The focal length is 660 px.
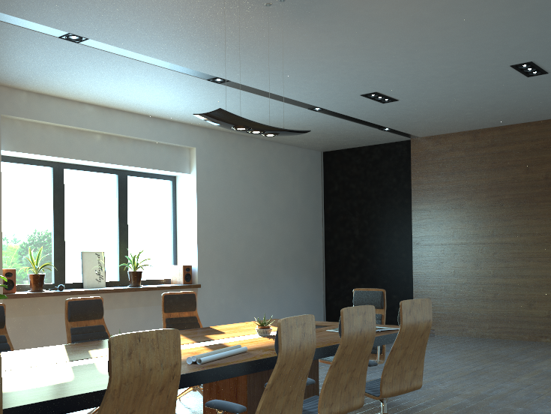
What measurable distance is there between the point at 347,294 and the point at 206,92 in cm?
608

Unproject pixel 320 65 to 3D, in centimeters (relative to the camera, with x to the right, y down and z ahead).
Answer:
(53, -165, 795)

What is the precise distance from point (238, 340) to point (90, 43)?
3.70 m

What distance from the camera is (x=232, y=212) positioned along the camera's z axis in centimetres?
1188

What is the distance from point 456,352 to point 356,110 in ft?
13.1

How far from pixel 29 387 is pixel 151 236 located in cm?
775

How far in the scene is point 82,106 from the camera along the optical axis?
956cm

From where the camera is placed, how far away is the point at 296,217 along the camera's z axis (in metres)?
13.4

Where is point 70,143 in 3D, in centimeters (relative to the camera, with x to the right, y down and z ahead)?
(-291, -89, 950)

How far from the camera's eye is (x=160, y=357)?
2.98 metres

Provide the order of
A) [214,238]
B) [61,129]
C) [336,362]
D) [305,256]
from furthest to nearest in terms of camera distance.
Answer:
[305,256] → [214,238] → [61,129] → [336,362]

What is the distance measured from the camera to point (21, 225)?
9.23 meters

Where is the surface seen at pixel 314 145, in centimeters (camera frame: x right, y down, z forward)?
(77, -122, 1333)

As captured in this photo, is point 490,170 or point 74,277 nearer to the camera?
point 74,277

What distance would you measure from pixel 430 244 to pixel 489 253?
1124 mm

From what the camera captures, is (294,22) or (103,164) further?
(103,164)

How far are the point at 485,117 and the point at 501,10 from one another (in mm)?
4857

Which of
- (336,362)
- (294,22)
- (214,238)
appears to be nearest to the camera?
(336,362)

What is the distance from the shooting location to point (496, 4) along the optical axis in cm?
615

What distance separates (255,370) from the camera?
13.7 ft

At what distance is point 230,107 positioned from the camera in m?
10.0

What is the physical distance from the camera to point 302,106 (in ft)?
32.8

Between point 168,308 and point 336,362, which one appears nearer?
point 336,362
